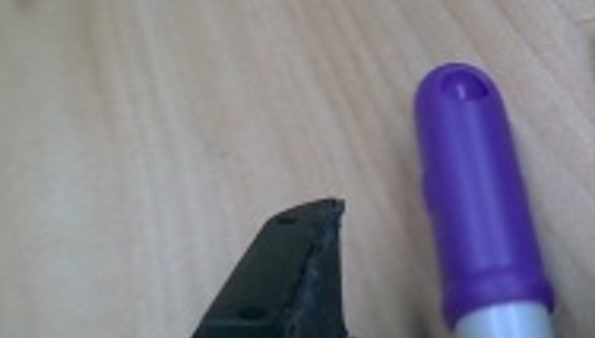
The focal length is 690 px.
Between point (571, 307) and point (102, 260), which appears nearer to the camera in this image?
point (571, 307)

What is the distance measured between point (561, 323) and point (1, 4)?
0.444 ft

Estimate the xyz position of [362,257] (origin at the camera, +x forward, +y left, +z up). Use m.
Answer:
(0.119, -0.011, -0.015)

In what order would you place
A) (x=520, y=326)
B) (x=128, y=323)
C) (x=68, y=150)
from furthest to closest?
1. (x=68, y=150)
2. (x=128, y=323)
3. (x=520, y=326)

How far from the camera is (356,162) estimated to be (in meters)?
0.129

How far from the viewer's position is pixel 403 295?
11.4cm

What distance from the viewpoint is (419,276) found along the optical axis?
0.115 m

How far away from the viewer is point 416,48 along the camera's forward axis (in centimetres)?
14.0

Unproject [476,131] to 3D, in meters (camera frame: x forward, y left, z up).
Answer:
(0.109, -0.029, 0.006)

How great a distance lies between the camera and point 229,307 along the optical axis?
70mm

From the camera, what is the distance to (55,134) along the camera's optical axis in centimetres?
14.5

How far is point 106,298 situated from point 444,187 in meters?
0.061

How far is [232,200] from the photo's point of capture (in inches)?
5.11

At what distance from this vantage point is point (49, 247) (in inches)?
5.19

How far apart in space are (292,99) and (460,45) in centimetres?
3.6

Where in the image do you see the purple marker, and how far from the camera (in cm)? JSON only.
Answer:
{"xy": [482, 203], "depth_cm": 10.3}

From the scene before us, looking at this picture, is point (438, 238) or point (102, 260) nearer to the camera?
point (438, 238)

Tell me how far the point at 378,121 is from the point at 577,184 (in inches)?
1.55
